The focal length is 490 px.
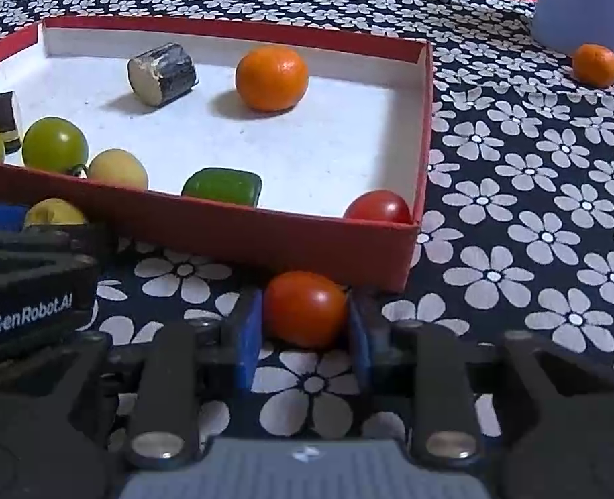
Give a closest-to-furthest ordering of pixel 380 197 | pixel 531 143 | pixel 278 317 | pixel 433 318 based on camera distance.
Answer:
1. pixel 278 317
2. pixel 433 318
3. pixel 380 197
4. pixel 531 143

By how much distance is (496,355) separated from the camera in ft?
0.30

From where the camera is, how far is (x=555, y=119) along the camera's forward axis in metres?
0.30

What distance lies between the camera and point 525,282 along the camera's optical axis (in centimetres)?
18.6

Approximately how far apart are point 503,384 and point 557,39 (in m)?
0.47

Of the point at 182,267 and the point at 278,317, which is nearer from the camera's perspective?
the point at 278,317

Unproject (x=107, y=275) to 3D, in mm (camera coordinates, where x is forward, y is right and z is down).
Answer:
(185, -78, 12)

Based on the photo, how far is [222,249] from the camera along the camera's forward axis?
19.0 centimetres

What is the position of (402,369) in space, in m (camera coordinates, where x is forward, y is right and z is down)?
(0.100, 0.019, 0.025)

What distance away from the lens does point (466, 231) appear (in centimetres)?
21.3

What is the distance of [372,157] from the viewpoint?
0.26m

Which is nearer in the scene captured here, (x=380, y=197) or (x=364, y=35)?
(x=380, y=197)

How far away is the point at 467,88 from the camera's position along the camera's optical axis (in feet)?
1.07

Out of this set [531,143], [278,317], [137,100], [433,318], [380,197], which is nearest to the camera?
[278,317]

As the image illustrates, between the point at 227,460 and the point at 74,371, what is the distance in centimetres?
3.4

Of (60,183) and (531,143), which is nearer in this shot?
(60,183)

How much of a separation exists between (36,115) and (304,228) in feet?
0.74

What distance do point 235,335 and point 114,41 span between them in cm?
32.8

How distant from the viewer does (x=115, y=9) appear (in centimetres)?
50.5

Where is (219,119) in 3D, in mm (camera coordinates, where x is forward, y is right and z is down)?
(282, -51, -75)

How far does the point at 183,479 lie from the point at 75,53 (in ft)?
1.30

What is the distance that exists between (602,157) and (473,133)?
0.09 metres

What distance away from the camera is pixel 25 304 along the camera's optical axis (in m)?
0.10
